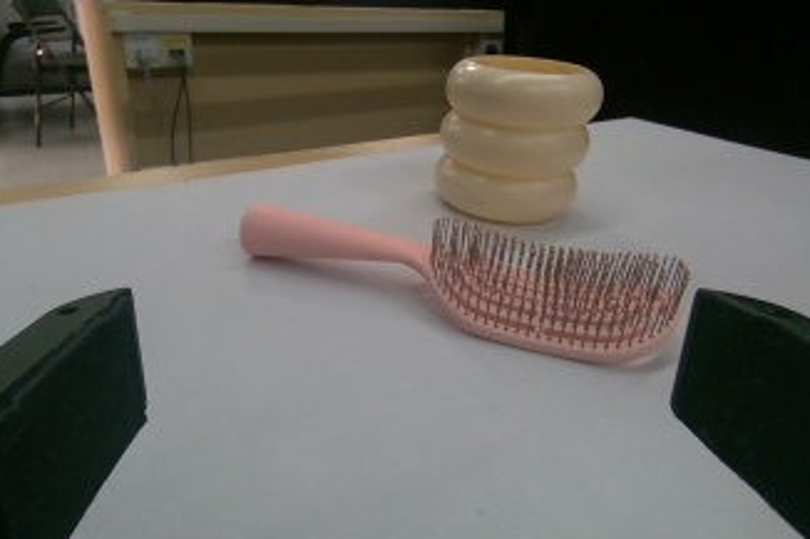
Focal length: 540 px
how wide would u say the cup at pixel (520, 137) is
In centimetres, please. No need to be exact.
10
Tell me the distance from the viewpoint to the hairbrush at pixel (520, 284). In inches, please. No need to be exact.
10
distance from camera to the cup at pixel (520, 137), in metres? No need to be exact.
0.35
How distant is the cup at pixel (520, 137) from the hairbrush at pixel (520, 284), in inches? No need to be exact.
5
